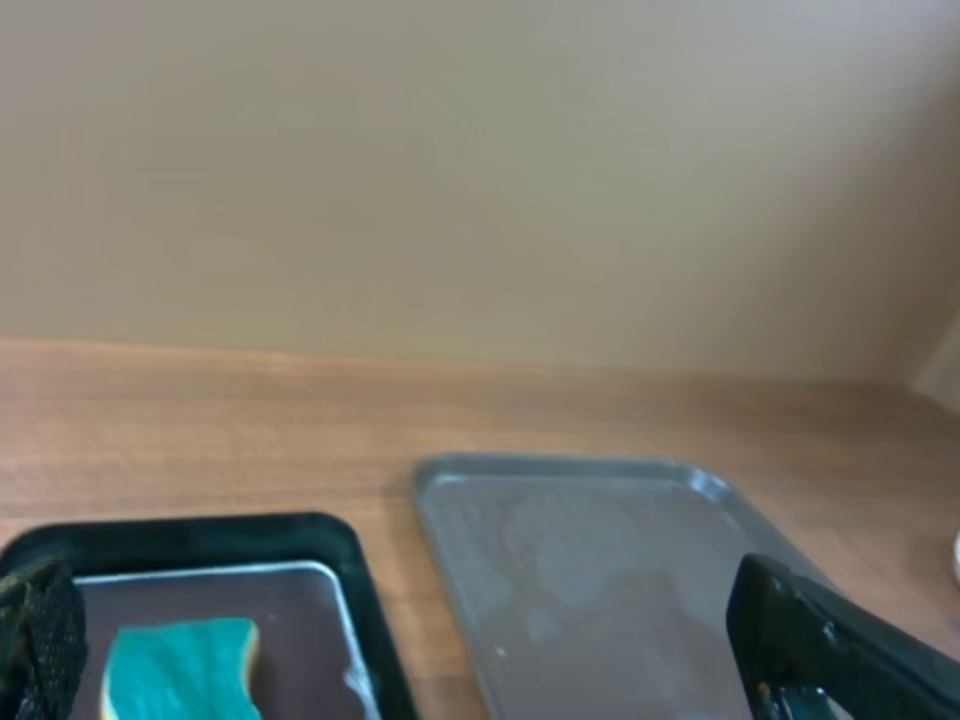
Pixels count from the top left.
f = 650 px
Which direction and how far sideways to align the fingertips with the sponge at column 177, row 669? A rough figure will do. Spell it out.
four inches left
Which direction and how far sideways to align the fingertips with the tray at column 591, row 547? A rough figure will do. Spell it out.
five inches right
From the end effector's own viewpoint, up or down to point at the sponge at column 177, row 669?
down
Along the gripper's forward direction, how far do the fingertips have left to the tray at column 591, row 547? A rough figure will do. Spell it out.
twelve inches
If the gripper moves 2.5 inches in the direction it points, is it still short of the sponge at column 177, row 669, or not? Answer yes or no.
yes
